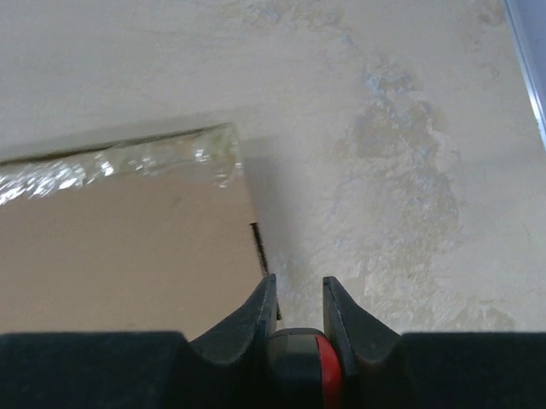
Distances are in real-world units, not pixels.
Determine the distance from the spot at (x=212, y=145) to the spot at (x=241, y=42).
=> Approx. 9.1 cm.
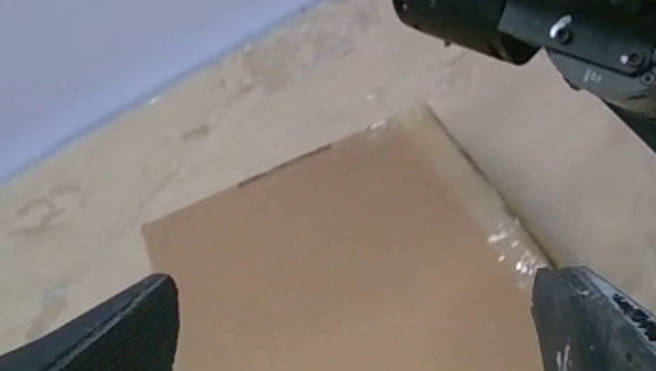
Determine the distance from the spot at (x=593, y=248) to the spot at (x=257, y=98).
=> Approx. 29.6 cm.
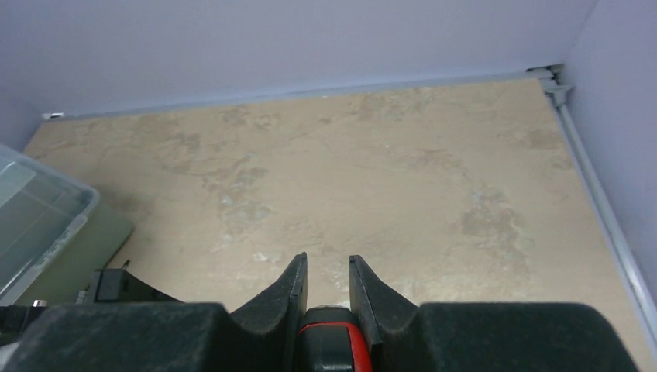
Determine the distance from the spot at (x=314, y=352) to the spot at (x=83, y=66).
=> Approx. 86.5 cm.
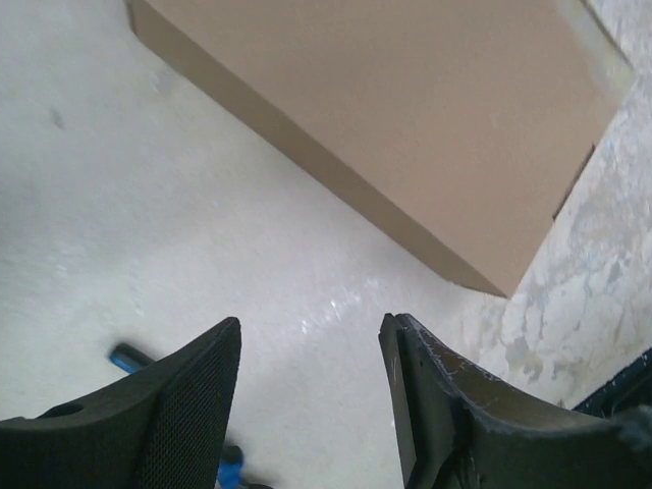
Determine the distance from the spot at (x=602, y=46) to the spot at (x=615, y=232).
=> Approx. 18.2 cm.
